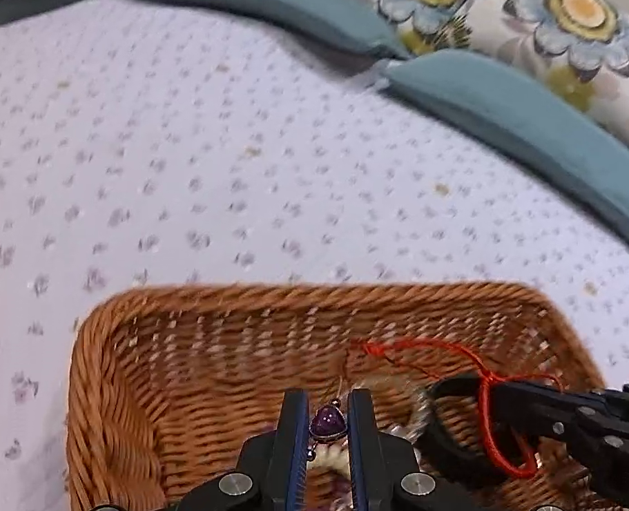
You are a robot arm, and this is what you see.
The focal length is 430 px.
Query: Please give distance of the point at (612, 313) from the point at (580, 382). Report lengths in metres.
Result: 0.274 metres
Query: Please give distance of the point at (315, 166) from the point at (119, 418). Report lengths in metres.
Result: 0.356 metres
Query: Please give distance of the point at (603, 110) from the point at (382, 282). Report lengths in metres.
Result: 0.681 metres
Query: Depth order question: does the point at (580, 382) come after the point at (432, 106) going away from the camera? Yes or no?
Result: no
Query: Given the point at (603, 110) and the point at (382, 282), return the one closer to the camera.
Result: the point at (382, 282)
